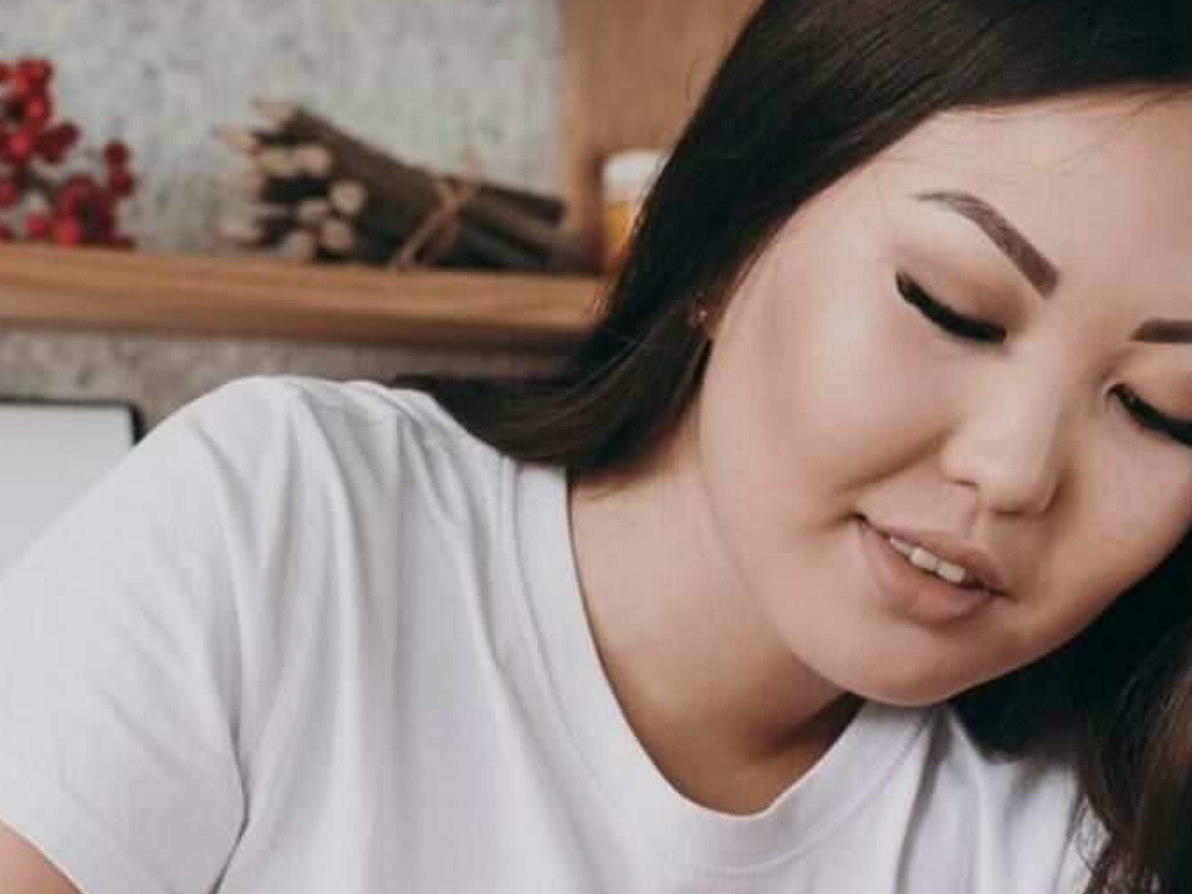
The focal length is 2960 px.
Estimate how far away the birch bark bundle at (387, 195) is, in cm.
224.6
